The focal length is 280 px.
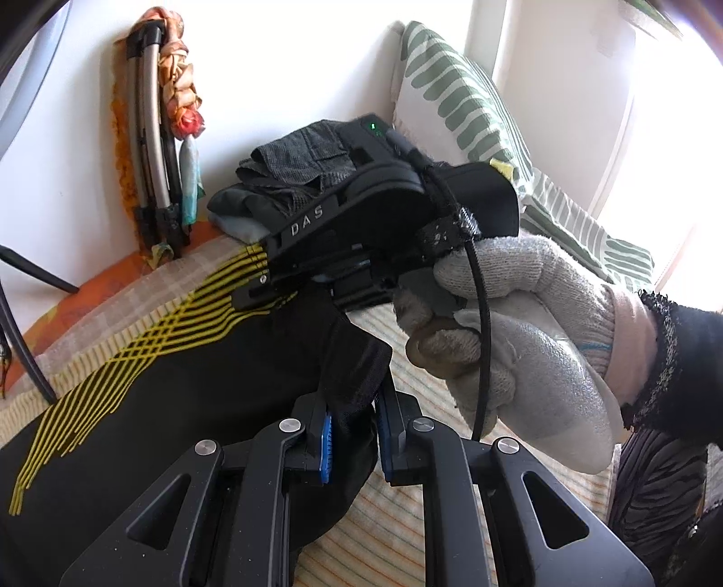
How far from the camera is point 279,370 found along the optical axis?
6.95 inches

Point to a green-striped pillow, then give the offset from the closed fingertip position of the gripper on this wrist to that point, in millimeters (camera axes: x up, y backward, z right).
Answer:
[461,104], offset (467, -336, 231)

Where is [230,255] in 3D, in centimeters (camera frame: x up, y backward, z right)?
(5.3, -30.3, -15.0)

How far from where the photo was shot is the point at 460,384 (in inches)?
4.63

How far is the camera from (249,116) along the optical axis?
33.0 centimetres

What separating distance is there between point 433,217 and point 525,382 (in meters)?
0.081

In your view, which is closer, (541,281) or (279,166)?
(541,281)

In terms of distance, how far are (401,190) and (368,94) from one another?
0.577 m

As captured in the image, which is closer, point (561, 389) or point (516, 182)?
point (561, 389)

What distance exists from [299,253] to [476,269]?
8.1 cm

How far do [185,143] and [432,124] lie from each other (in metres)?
0.508

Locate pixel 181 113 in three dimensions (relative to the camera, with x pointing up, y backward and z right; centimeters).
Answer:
(20.0, -20.0, -18.8)

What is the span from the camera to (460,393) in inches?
4.66

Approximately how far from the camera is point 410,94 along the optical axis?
0.487 m

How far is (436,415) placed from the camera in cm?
19.2

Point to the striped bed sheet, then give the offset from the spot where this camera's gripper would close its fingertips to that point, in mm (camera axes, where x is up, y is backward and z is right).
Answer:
(407, 519), offset (-107, -5, 33)

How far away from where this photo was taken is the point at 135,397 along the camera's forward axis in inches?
5.96

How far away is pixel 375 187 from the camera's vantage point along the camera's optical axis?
10.2 centimetres

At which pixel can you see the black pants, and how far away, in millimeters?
[181, 384], 167 millimeters

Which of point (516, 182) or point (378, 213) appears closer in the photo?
point (378, 213)
